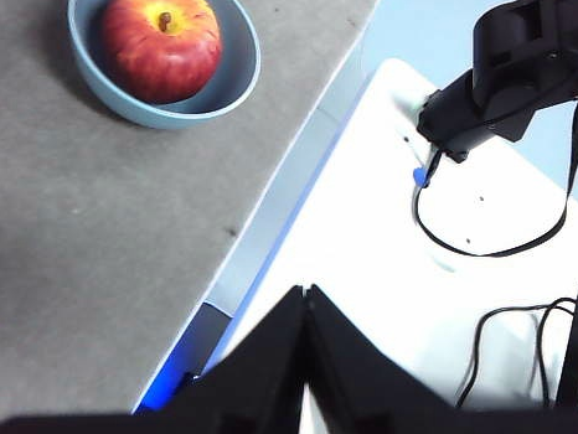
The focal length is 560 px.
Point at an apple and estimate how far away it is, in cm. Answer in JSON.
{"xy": [161, 34], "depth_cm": 34.1}
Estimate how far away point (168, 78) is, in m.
0.346
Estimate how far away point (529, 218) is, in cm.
53.9
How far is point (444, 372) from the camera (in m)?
0.433
